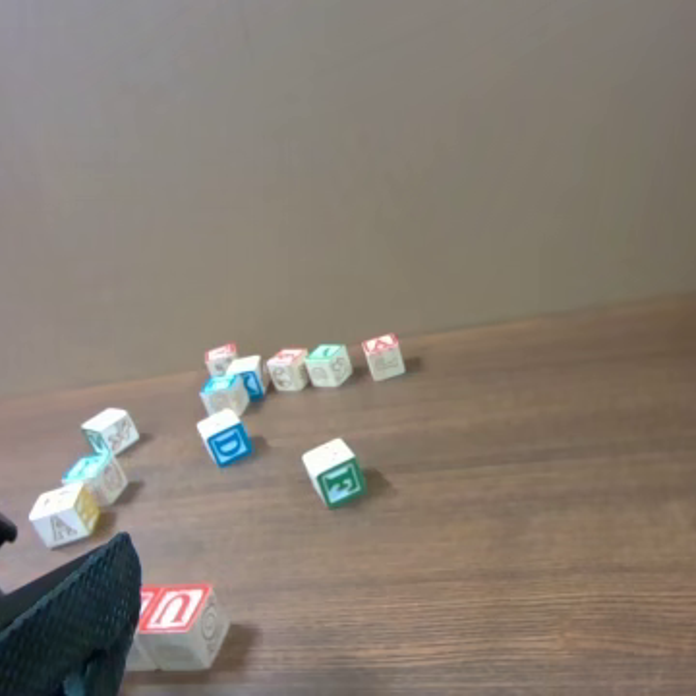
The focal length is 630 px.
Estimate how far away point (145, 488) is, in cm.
49.4
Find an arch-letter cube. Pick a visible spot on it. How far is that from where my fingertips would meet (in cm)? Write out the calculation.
Where the fingertips would meet: pixel (441, 576), depth ≈ 9.5 cm
Arch-letter cube: pixel (329, 463), depth ≈ 41.6 cm
Forward = object depth - fingertip depth = 41.6 - 9.5 = 32.1 cm
Right of the fingertips ≈ -7.5 cm
Down from the fingertips ≈ 4.3 cm
Straight-line distance = √(forward² + right² + down²) = √(32.1² + (-7.5)² + 4.3²) = 33.2 cm
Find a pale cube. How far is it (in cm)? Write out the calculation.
Location: (64, 513)
Edges: (55, 489), (72, 540)
Apparent size = √((72 - 55)² + (540 - 489)²) = 54 px
True size ≈ 3.9 cm
Depth = focal length · true size / apparent size = 630 · 3.9 / 54 = 45.5 cm
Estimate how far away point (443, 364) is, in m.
0.577
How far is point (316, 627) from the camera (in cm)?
33.2
